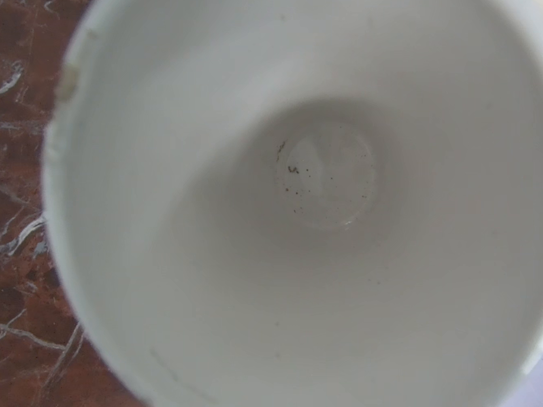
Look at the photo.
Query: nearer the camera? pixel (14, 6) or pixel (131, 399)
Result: Going with pixel (131, 399).
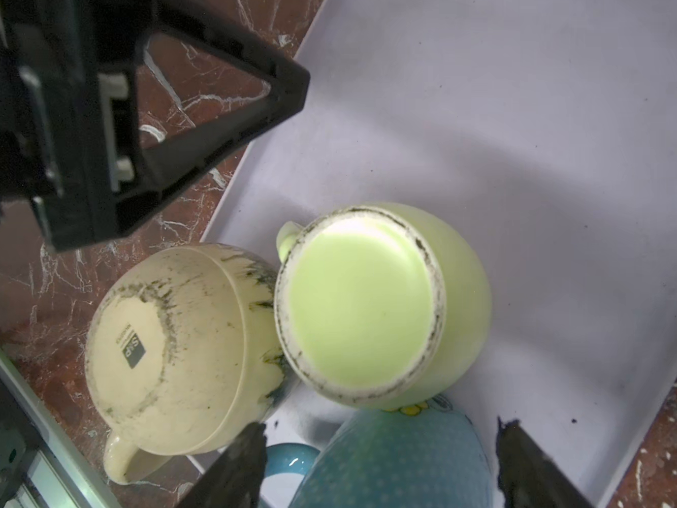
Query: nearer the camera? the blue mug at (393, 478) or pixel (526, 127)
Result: Going with the blue mug at (393, 478).
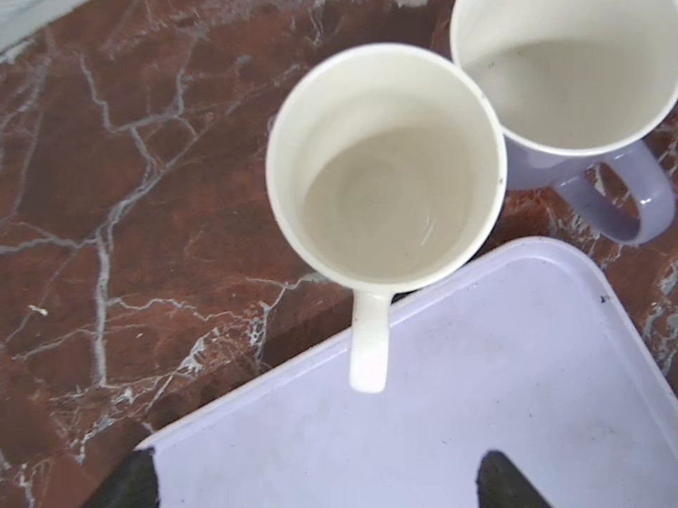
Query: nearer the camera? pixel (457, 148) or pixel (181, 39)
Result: Going with pixel (457, 148).
